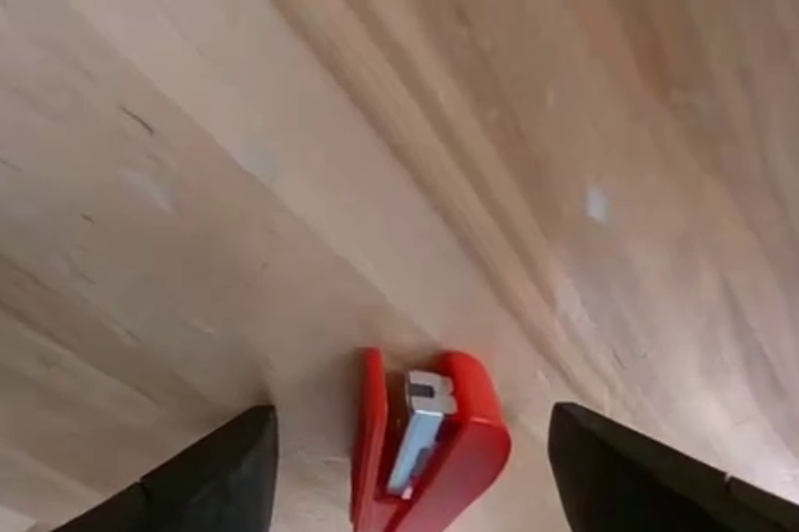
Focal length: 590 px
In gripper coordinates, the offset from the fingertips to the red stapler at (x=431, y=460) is 0.1 cm right, 0.2 cm down and 0.8 cm back.
